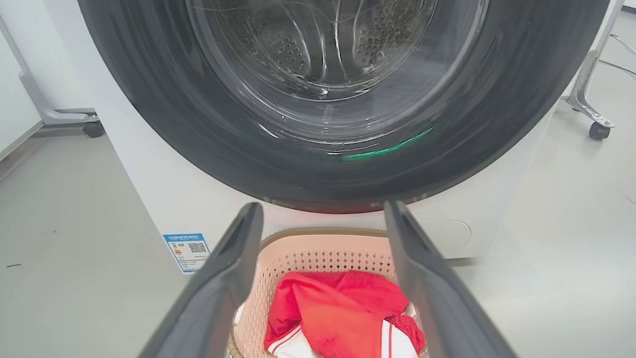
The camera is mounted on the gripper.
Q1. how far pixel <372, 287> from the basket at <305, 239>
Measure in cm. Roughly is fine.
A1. I get 12 centimetres.

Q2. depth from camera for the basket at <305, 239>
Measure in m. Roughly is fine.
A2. I'd estimate 0.49 metres.

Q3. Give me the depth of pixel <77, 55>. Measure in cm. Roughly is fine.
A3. Estimated at 33 centimetres.

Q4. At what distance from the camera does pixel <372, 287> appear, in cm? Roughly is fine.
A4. Depth: 45 centimetres.

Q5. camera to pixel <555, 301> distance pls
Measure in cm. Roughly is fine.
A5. Somewhere near 56 centimetres.

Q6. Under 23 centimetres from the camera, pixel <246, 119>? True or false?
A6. false

